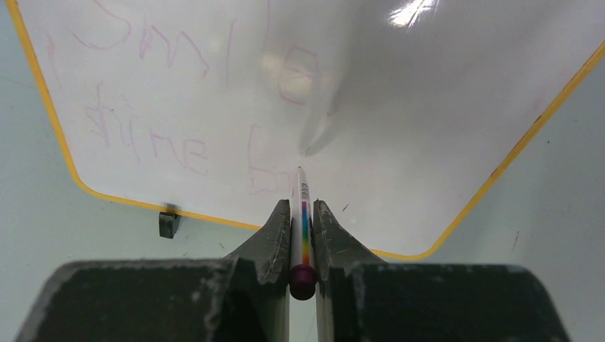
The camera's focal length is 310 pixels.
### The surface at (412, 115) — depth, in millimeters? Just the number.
212

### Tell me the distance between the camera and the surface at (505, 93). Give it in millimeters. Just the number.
197

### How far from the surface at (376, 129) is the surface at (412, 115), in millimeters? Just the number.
26

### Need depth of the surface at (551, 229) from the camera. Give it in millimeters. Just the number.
365

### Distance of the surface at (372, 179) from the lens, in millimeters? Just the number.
252

